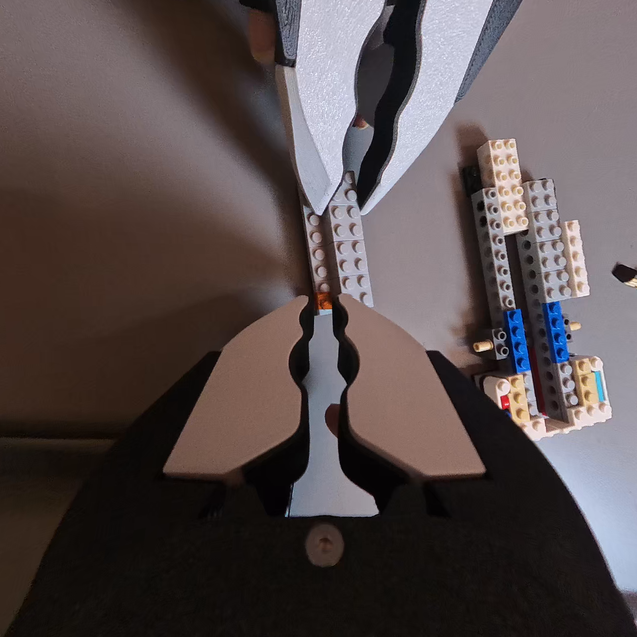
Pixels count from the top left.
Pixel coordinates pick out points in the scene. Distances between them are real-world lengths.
> How far are the spot at pixel (53, 197) and the spot at pixel (154, 168) from each other? Write numbers in words.
forty-three millimetres
> Of the spot at pixel (264, 54) and the spot at pixel (434, 184), which sits deeper in the scene?
the spot at pixel (434, 184)
> Can you tell if the spot at pixel (236, 233) is more than 200 millimetres away from the camera? True or false?
false
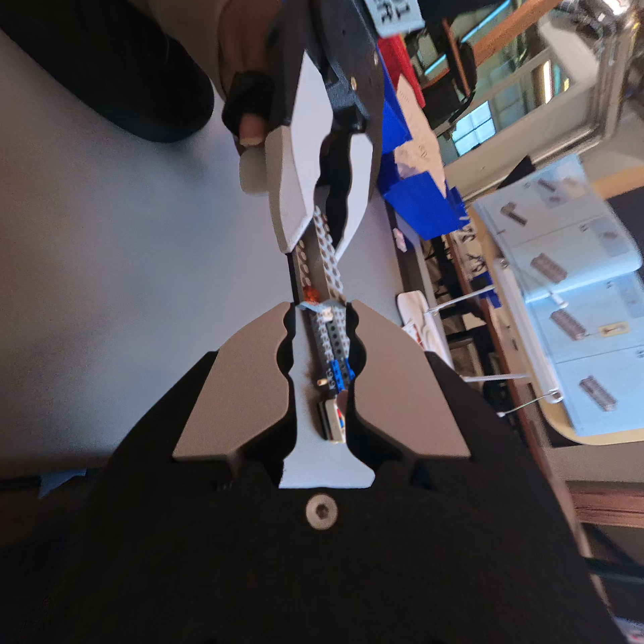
> How far are the spot at pixel (95, 573) and the spot at pixel (270, 119) from each other? Write numbers in words.
one hundred sixty-two millimetres
> Of the spot at pixel (468, 87) and the spot at pixel (244, 23), which sits deeper in the scene?
the spot at pixel (468, 87)
> Can you tell if the spot at pixel (270, 119) is more than 72 millimetres away from the camera? True or false?
true
